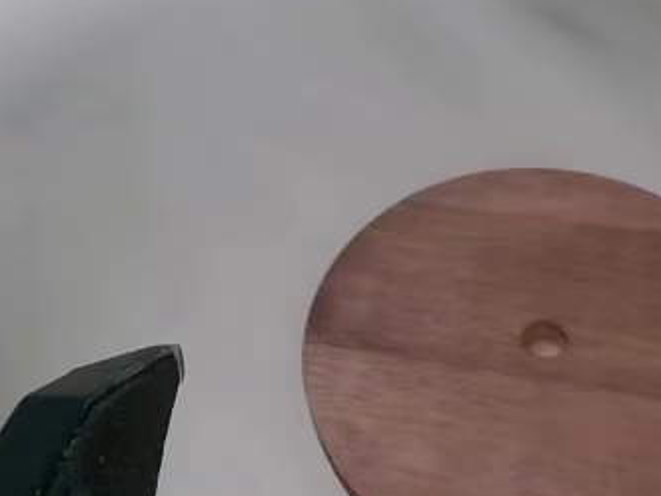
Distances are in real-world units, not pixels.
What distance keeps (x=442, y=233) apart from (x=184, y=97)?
136 mm

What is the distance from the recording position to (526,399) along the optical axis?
0.219 m

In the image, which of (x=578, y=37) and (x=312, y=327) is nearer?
(x=312, y=327)

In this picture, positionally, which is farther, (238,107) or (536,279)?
(238,107)

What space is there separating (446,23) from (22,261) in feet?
0.665

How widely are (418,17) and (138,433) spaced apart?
1.007ft

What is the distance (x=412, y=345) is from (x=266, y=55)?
170 mm

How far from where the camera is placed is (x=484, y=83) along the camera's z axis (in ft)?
1.071

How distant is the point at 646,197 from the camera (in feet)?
0.867

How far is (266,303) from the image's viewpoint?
264 millimetres

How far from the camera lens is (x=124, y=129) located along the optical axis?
32.9 centimetres

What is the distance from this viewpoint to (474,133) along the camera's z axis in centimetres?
30.8

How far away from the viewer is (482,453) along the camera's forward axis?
210 mm

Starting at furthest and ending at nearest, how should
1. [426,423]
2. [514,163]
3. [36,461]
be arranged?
[514,163] → [426,423] → [36,461]

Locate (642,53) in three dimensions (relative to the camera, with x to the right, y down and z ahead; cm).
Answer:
(13.1, -8.2, 33.1)

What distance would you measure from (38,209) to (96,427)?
0.813ft

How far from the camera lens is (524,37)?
1.130 ft

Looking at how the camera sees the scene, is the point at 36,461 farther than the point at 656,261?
No

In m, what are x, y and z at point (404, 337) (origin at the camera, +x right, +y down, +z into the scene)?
(0.022, 0.027, 0.236)

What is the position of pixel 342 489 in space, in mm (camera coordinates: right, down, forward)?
(4, 68, 220)

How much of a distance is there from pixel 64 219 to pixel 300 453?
13.3cm

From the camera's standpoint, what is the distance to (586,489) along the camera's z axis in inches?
7.92

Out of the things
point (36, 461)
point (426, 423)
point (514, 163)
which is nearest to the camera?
point (36, 461)
